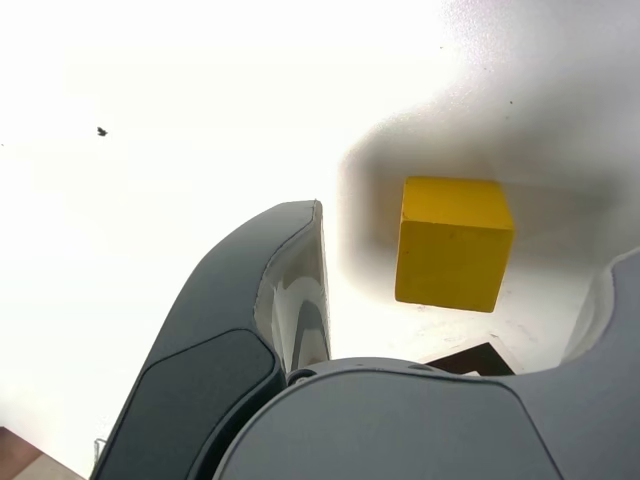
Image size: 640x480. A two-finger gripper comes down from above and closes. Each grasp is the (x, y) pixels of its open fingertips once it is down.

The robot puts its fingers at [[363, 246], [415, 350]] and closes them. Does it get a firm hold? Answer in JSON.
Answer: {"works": false, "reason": "slips"}

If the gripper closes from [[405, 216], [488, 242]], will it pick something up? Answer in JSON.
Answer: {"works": false, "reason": "too_narrow"}

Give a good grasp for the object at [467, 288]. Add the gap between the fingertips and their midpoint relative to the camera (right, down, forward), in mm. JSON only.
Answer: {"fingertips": [[375, 223], [522, 232]], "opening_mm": 63, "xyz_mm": [58, -6, 175]}

